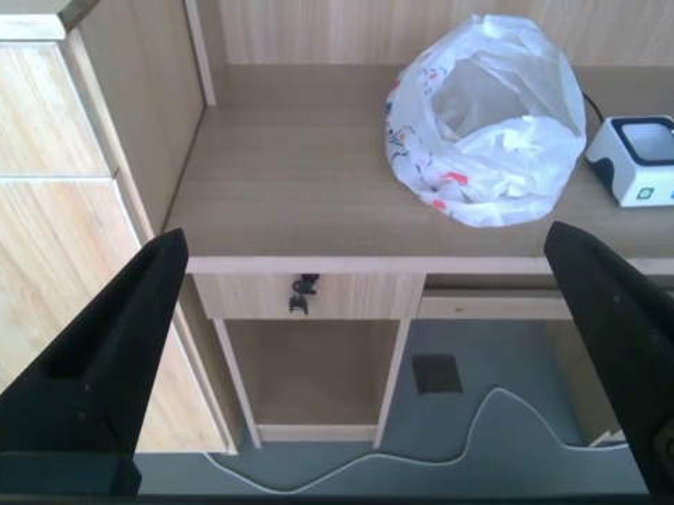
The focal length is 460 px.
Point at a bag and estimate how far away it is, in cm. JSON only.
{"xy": [485, 100], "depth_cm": 70.0}
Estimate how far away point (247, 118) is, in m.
0.703
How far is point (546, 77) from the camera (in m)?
0.635
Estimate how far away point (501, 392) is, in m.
1.169
